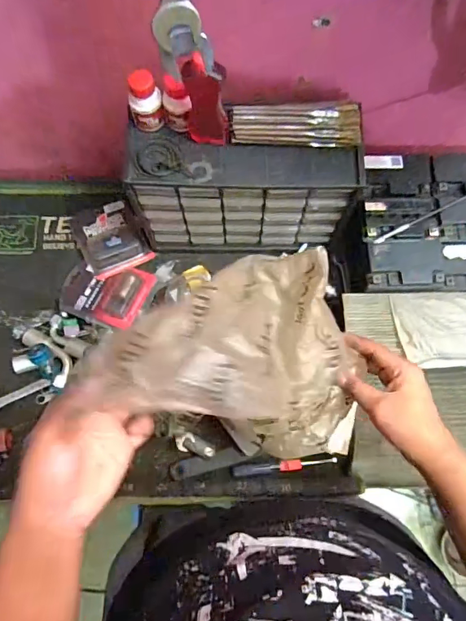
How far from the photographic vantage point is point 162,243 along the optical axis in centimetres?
69.9

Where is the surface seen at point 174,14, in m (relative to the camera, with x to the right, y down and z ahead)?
(-0.045, -0.224, 0.330)

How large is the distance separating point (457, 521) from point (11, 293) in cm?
69.4

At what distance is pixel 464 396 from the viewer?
2.200 ft

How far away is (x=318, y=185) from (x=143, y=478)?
463 millimetres

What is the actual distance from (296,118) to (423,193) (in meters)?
0.253

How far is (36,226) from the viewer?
729 millimetres

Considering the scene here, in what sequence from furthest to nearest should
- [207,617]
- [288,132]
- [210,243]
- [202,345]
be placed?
1. [210,243]
2. [288,132]
3. [202,345]
4. [207,617]

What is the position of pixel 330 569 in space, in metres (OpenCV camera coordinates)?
(0.068, 0.180, 0.304)

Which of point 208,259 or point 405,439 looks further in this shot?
point 208,259

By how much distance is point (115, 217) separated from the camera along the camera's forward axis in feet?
2.396

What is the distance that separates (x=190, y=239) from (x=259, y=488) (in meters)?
0.385

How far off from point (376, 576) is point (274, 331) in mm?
219

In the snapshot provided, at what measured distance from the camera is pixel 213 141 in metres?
0.533

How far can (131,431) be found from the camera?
40.1cm

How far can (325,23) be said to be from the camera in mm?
481

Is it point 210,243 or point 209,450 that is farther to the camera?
point 210,243

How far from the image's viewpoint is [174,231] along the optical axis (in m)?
0.667

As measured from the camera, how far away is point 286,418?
1.618 feet

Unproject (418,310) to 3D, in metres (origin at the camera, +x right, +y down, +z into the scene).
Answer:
(0.269, 0.000, 0.635)

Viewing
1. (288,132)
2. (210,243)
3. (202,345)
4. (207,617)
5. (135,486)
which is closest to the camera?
(207,617)

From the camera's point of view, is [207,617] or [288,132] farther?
[288,132]

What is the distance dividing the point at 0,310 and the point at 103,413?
1.452 feet
